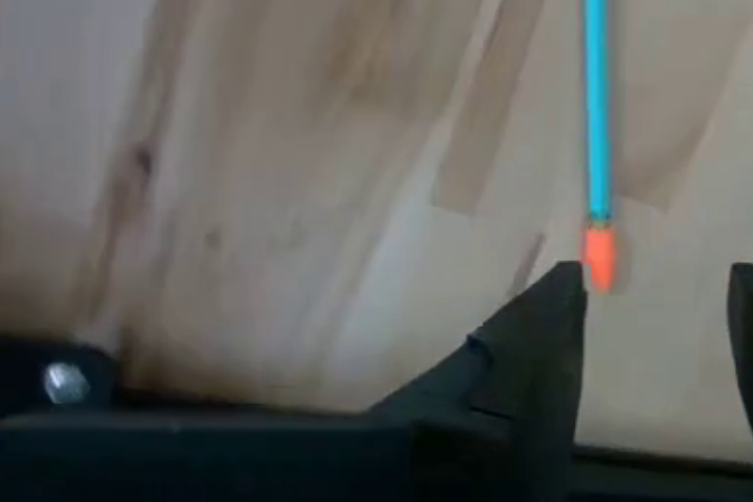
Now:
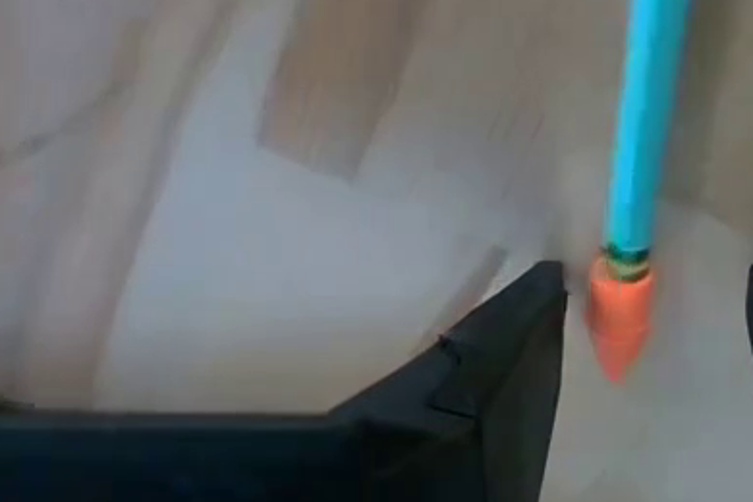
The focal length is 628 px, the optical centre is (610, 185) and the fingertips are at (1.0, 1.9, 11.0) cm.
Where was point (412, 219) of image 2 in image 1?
[499, 228]
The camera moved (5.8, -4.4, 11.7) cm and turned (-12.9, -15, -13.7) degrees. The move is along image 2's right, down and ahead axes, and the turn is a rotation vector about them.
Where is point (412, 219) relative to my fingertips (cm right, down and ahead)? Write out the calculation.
In image 1: (499, 228)
Lens distortion: small
Corrected for the turn = (499, 228) rotated by (12.9, 15, 13.7) degrees = (674, 79)
Shift in x = 674 - 412 = 262 px
Pixels from centre = 674 - 610 = 64 px
Depth = (focal length * move right - pixels from centre * move ahead) / shift = (628 * 5.8 - 64 * 11.7) / 262 = (3642.4 - 748.8) / 262 = 2893.6 / 262 = 11.0 cm
Right of the camera = (x - centre x) * depth / focal length = (412 - 610) * 11.0 / 628 = -3.5 cm
Down from the camera = (y - centre y) * depth / focal length = (219 - 185) * 11.0 / 628 = 0.6 cm
Offset = (right, down, depth) - fingertips = (-3.5, 0.6, 11.0) - (1.0, 1.9, 11.0) = (-4.5, -1.3, 0.0) cm
Is that point where the fingertips would close? maybe
